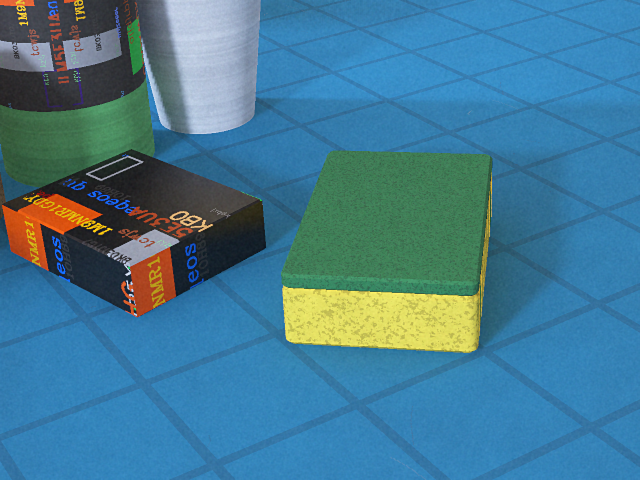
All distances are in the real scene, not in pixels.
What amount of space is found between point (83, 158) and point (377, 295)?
20.3cm

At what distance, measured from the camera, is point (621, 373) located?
0.425 metres

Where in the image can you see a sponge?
(391, 252)

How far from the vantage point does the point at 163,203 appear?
1.663ft

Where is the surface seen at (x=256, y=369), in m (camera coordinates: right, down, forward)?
(-0.023, 0.047, 0.439)

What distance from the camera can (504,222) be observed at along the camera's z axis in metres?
0.529

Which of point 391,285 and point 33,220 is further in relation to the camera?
point 33,220

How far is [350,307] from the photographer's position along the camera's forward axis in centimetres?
43.8

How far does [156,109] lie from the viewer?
2.184 ft

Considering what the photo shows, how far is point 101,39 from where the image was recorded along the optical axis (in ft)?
1.823

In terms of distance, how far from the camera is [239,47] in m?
0.613

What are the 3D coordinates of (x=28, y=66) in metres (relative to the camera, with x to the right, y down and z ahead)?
(-0.134, -0.080, 0.553)

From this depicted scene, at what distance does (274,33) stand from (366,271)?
367 millimetres

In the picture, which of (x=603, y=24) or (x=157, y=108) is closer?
(x=157, y=108)

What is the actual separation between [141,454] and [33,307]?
4.42 inches

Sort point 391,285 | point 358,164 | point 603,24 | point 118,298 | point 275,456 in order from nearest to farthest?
point 275,456 < point 391,285 < point 118,298 < point 358,164 < point 603,24

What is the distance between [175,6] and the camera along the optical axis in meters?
0.591

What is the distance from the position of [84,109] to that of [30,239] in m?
0.083
